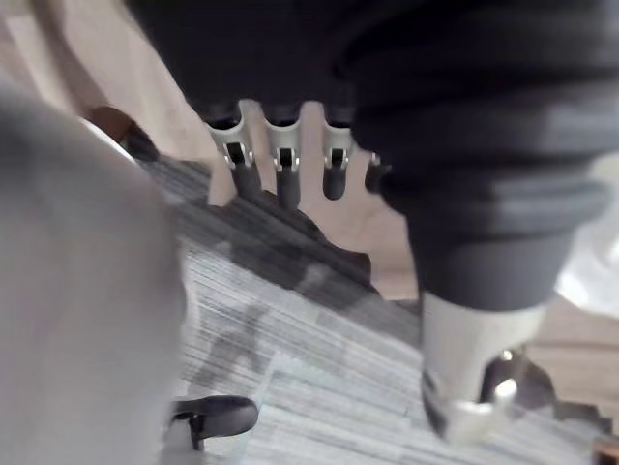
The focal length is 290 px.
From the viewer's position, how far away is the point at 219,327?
54.7 cm

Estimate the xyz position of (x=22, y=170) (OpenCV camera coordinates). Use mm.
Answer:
(-141, -33, 137)

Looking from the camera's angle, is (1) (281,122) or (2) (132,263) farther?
(2) (132,263)

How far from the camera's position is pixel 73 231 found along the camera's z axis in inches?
5.96

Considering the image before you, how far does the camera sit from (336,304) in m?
0.659

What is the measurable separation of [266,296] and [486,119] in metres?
0.577

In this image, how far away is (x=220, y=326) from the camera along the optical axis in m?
0.549

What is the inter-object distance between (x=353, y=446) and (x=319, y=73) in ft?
2.501

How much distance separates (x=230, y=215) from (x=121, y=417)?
1.463 feet

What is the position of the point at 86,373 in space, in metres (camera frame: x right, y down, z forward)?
(-0.121, 0.069, 0.151)

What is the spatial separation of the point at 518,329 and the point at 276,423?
24.87 inches

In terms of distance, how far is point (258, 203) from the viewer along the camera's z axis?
0.605 meters

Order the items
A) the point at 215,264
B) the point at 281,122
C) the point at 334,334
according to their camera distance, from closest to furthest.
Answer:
the point at 281,122
the point at 215,264
the point at 334,334

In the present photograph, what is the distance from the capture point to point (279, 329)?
0.597 m

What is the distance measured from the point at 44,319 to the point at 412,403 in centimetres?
78.3

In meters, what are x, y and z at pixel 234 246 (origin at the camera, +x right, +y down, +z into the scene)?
(-0.166, 0.012, 0.576)

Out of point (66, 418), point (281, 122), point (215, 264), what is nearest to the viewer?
point (281, 122)

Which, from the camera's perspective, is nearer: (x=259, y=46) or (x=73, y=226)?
(x=259, y=46)

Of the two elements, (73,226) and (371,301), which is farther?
(371,301)

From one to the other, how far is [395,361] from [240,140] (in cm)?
71.4

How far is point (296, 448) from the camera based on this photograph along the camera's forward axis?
589 millimetres

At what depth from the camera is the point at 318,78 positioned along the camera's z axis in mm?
70

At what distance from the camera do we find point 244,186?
15.8cm
